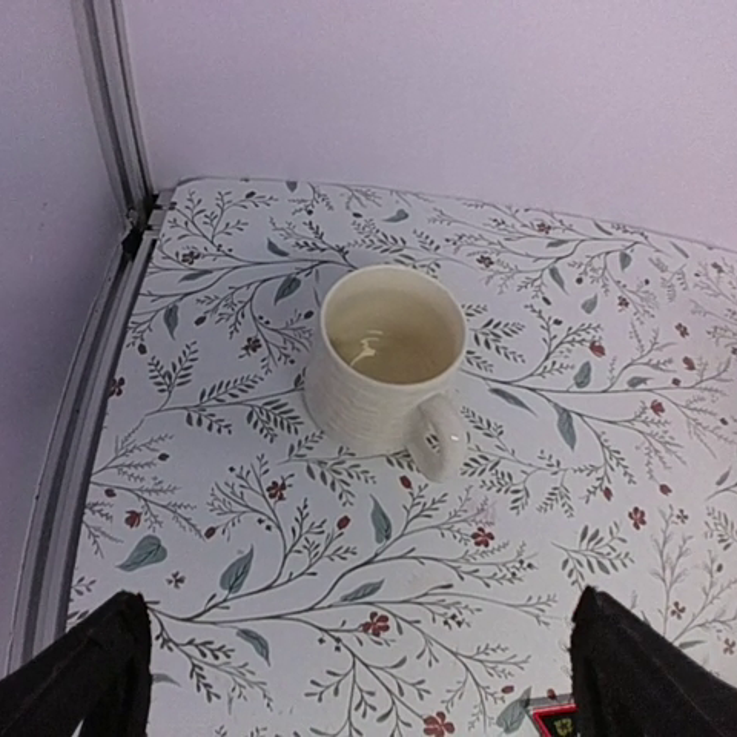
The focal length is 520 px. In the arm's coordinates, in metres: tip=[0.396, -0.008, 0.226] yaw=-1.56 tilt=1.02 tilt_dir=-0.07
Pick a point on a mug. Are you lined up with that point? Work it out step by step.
Mug: pixel (384, 363)
Going straight down, the gripper lands at: (316, 650)
Error right in the picture ≈ 0.042 m
Error up in the picture ≈ 0.194 m
Picture right, in the arm's axes = (cos(yaw), sin(yaw)) = (cos(-1.56), sin(-1.56)) = (0.011, -1.000)
Picture up, in the arm's axes = (-sin(yaw), cos(yaw)) = (1.000, 0.011)
Move = error right · picture right + error up · picture up = 0.042 · (0.011, -1.000) + 0.194 · (1.000, 0.011) = (0.194, -0.040) m
New position = tip + move = (0.396, -0.008) + (0.194, -0.040) = (0.590, -0.048) m
Distance to move = √(0.194² + (-0.040)²) = 0.198 m
Lined up (within 0.02 m)? 0.198 ≥ 0.02, so no
